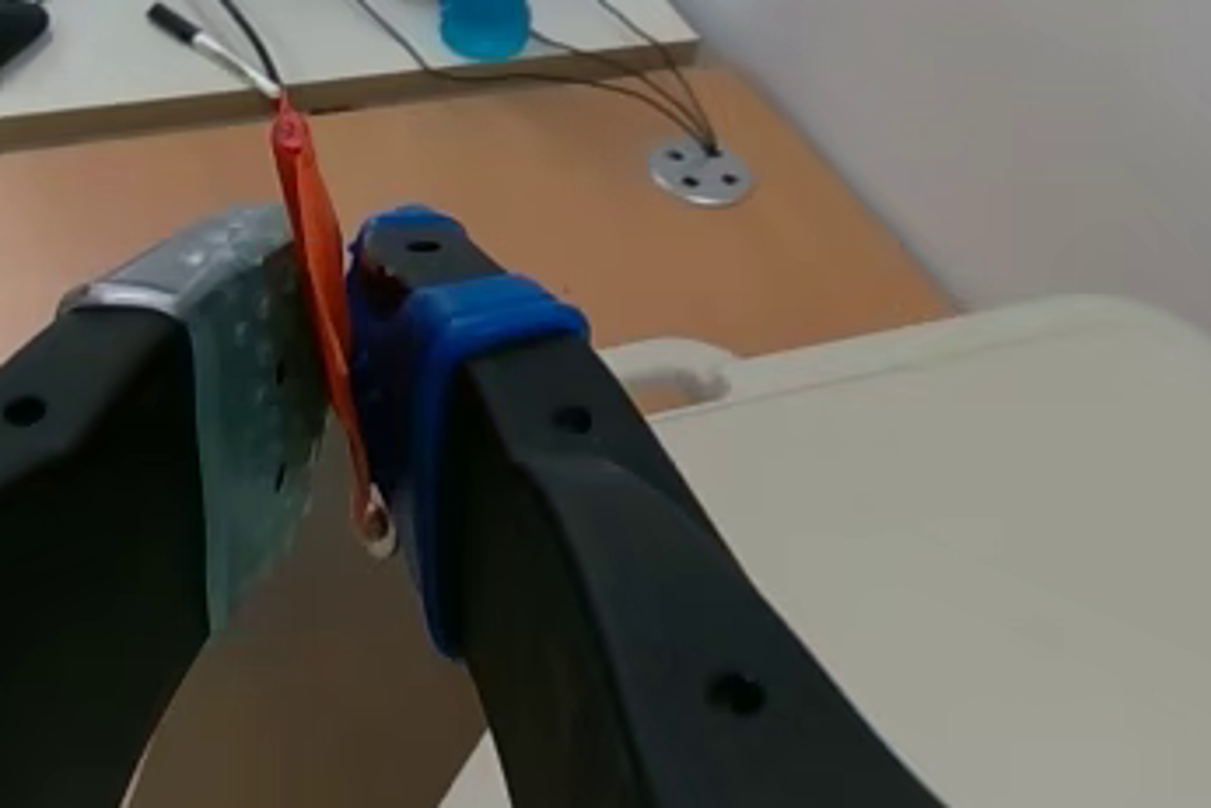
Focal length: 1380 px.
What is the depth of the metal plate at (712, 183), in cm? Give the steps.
Actual size ≈ 7.2 cm
Edge pixels: (648, 161), (750, 188)
Apparent size = √((750 - 648)² + (188 - 161)²) = 106 px
Distance from the camera = focal length × actual size / apparent size = 1380 × 7.2 / 106 = 93.7 cm
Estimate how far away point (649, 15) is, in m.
1.07
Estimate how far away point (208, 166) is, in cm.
88.1
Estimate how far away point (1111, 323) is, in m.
0.55
